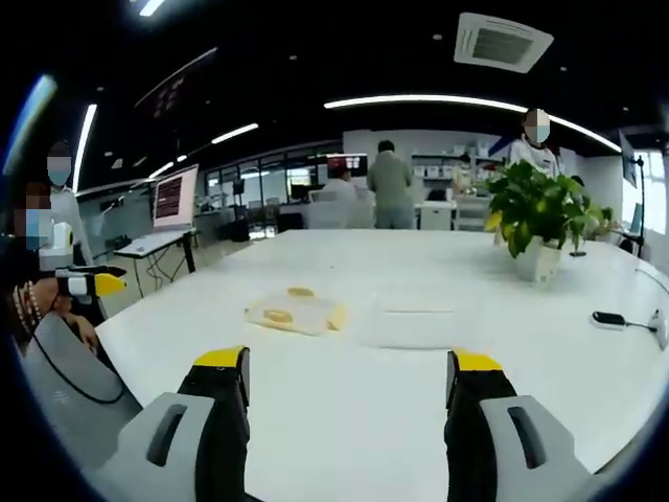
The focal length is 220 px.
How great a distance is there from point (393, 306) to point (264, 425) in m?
0.31

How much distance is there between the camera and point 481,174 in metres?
4.46

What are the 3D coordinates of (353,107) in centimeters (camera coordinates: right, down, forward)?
(23.7, -359.5, 453.1)

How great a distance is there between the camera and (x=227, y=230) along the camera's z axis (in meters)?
4.74

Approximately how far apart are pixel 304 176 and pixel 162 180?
5273 millimetres

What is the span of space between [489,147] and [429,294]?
6.18 m

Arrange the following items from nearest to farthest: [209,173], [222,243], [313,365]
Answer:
[313,365], [222,243], [209,173]

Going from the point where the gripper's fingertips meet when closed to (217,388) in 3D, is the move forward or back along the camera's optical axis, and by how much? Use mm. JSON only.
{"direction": "back", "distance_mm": 66}

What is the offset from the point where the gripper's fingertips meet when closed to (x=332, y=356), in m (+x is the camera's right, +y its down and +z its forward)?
(-0.027, 0.090, 0.167)

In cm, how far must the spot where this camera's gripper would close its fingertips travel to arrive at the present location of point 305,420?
14.8

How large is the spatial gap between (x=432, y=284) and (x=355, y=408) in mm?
362

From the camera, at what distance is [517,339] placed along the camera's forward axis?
0.26m

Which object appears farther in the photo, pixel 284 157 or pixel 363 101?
pixel 284 157

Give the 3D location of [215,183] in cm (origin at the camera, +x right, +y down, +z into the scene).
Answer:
(-363.2, -201.8, 528.7)

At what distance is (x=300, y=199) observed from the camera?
535.3 cm

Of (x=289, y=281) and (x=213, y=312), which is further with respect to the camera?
(x=289, y=281)

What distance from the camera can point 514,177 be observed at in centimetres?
44.1

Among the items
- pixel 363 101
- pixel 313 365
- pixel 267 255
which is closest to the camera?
pixel 313 365

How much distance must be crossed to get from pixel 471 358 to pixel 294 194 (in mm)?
5642

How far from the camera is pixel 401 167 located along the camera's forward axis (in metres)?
2.37

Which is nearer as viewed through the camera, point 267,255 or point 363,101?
point 267,255

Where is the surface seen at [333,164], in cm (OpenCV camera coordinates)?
(-15.6, -139.5, 323.3)

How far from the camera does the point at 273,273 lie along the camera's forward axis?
2.078 ft

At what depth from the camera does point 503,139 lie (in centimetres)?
423.5

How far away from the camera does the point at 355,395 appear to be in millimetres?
223

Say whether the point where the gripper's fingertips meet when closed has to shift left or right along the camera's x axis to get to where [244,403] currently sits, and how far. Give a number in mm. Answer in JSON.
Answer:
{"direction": "left", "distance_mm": 54}

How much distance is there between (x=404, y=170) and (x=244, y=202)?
4.57 m
